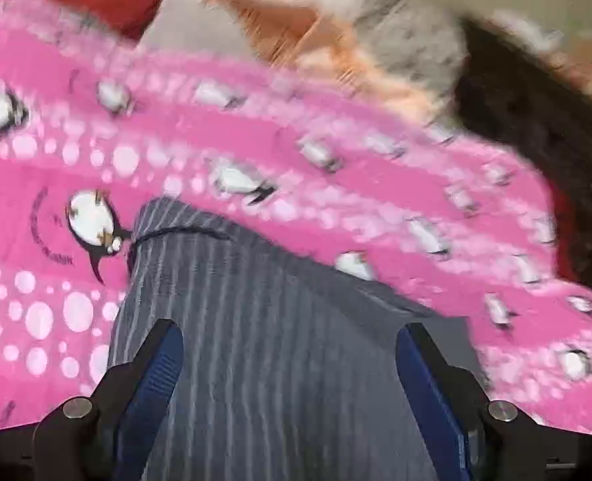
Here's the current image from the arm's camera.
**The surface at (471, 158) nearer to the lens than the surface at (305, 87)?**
no

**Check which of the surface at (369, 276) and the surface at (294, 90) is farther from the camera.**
the surface at (294, 90)

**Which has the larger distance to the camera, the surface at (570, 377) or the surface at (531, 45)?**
the surface at (531, 45)

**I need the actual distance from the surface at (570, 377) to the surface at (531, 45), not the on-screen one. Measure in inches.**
about 44.2 inches

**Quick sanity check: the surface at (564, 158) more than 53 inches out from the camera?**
no

